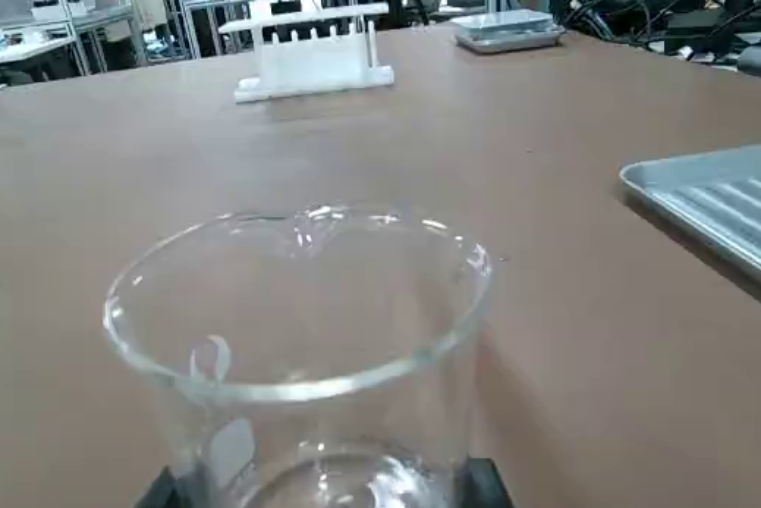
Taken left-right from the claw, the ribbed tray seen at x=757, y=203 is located 9.4 inches to the right.
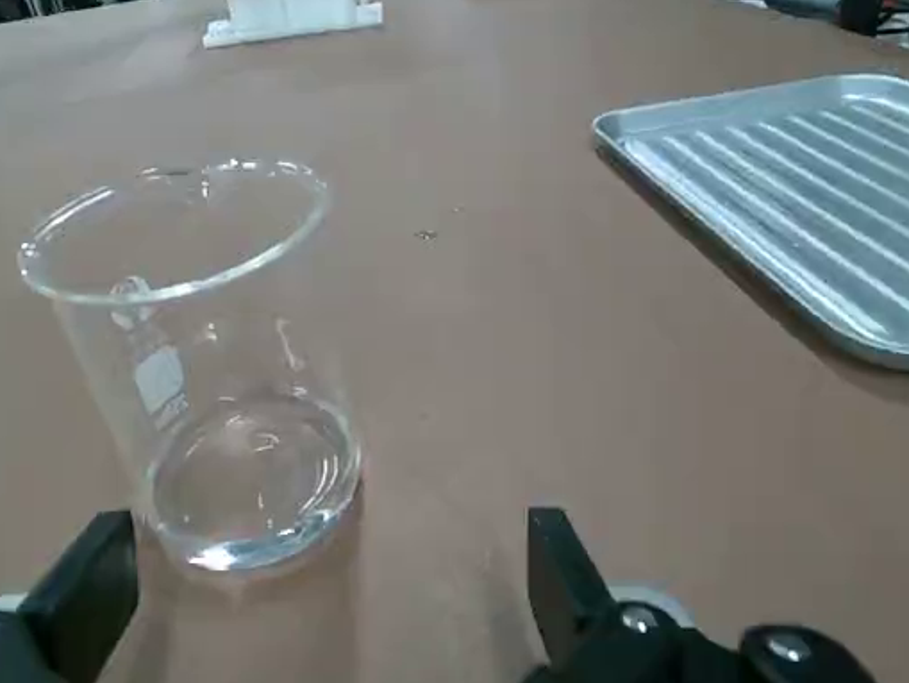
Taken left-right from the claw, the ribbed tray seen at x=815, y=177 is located 9.2 inches to the right.
